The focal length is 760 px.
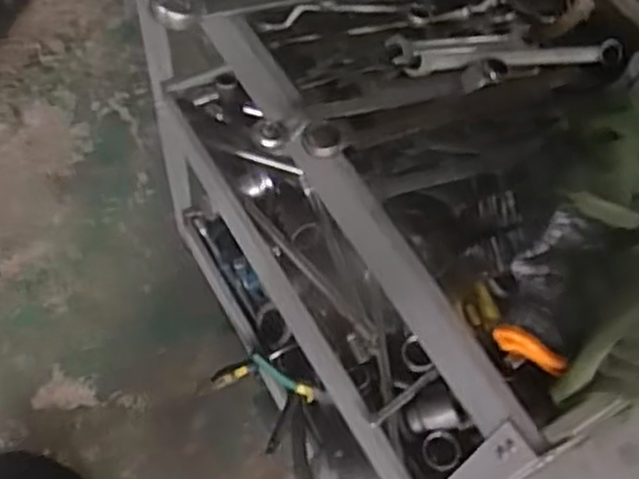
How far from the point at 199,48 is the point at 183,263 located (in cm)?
54.2

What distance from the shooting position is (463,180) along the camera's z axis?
0.640m

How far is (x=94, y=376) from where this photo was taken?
1.287 meters

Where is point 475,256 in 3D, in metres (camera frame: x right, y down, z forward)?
(0.115, 0.013, 0.560)

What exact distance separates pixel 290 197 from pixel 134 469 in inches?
22.27

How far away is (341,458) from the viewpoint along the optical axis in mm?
1063

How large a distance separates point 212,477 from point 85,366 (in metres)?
0.289

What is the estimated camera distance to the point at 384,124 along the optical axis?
0.632m

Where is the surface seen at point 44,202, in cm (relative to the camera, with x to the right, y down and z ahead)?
(-51.4, -7.0, 142.9)

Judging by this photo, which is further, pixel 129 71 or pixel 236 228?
pixel 129 71

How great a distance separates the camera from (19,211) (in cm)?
141.7

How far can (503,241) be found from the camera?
558 mm

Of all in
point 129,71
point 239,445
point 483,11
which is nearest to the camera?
point 483,11

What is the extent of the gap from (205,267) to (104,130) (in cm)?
41.8

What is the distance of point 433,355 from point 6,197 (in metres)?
1.110

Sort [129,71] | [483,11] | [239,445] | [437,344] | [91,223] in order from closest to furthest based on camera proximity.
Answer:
[437,344] → [483,11] → [239,445] → [91,223] → [129,71]

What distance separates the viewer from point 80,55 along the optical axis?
60.46 inches

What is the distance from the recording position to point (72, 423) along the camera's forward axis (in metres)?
1.256

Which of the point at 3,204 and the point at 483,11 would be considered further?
the point at 3,204

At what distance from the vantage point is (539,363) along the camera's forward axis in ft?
1.691

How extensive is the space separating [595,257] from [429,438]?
385mm

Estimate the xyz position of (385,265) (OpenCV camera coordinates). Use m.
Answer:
(0.048, 0.019, 0.560)

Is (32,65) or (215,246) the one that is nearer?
(215,246)
